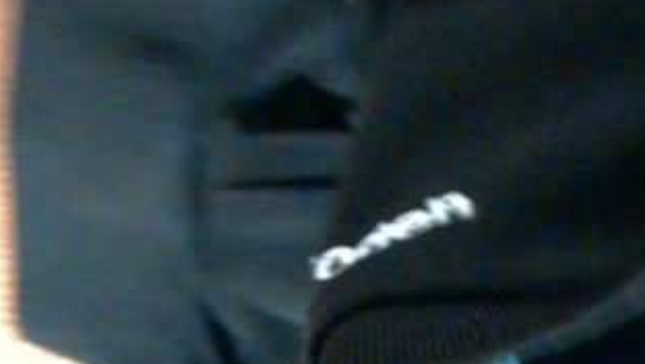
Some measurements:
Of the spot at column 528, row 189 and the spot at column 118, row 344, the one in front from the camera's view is the spot at column 528, row 189.
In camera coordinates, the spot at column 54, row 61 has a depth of 203 mm.
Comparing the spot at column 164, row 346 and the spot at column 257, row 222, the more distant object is the spot at column 164, row 346.
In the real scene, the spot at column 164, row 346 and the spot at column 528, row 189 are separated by 151 mm, point to point.
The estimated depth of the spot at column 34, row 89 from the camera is 208 mm.
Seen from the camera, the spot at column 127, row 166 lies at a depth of 210 mm.
